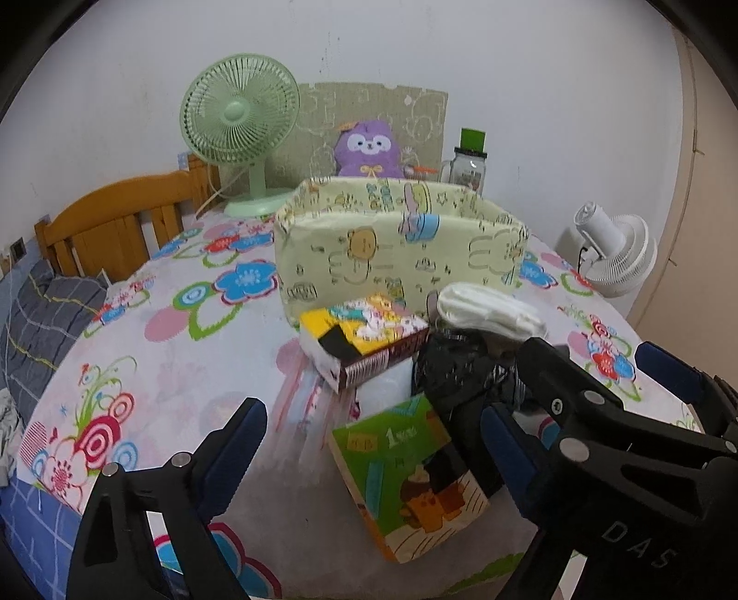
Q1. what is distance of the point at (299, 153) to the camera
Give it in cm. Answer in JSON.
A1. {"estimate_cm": 57.8}

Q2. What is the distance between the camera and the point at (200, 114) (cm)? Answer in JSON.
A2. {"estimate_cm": 31.6}

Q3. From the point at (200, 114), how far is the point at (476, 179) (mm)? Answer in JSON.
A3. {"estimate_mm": 546}

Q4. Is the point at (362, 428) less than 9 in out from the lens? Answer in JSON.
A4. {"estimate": true}

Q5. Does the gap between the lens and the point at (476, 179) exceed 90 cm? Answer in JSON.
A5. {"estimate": false}

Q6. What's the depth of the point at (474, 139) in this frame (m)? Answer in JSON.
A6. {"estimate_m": 0.462}

